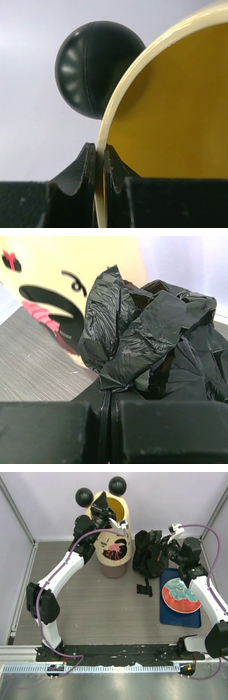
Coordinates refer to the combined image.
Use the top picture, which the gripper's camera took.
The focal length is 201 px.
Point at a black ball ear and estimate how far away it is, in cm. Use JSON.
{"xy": [93, 66], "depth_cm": 12.4}
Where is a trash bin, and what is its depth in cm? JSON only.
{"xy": [144, 56], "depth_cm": 10.8}
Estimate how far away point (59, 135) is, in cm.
49.8
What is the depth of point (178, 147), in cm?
16.4
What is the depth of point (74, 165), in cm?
9.9
